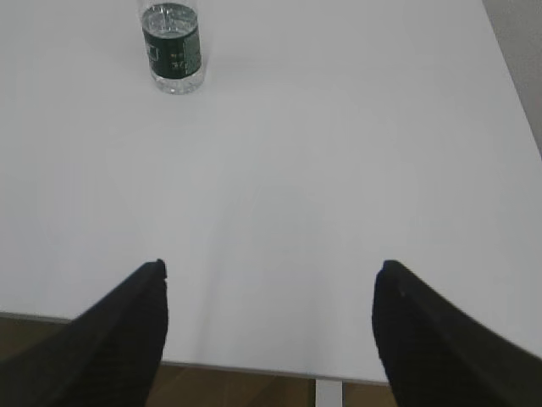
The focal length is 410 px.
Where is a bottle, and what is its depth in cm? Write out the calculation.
Location: (168, 20)
Edge pixels: (147, 48), (199, 43)
Apparent size = sqrt((199 - 147)**2 + (48 - 43)**2) = 52 px
Actual size ~ 5.4 cm
Depth = focal length * actual size / apparent size = 410 * 5.4 / 52 = 42.6 cm
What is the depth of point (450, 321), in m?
0.084
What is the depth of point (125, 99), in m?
0.472
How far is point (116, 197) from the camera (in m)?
0.398
